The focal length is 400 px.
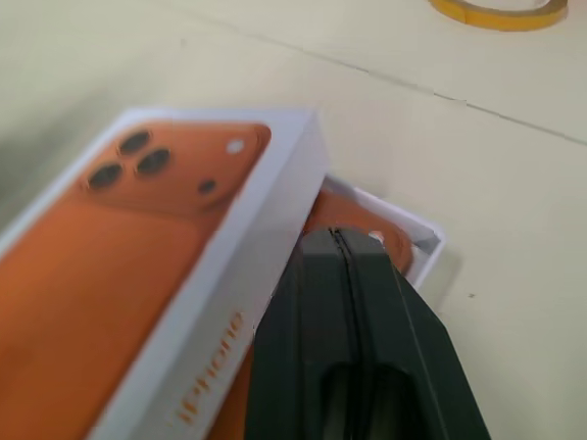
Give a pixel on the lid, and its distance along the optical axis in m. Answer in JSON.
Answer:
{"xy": [170, 306], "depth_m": 0.106}

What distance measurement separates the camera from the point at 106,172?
159mm

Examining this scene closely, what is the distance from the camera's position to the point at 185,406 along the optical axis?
10.0 cm

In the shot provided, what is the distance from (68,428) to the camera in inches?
3.60

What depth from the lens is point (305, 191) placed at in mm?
143

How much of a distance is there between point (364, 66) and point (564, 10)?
0.587 feet

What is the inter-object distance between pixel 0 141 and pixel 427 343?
270 millimetres

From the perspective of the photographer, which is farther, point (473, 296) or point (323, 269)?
point (473, 296)

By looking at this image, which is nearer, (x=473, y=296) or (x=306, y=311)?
(x=306, y=311)

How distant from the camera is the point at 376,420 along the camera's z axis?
0.06m

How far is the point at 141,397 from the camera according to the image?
9.1cm

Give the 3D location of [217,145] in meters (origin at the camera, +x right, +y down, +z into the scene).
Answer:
(-0.028, -0.027, 0.148)

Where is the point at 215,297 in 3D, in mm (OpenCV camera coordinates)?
(-20, 21, 107)

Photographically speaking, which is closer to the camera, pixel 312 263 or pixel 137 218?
pixel 312 263

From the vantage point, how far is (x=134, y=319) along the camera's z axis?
0.350 ft

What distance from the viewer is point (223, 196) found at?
128 mm

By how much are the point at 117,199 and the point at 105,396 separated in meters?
0.07

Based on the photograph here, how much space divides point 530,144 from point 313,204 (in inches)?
5.50
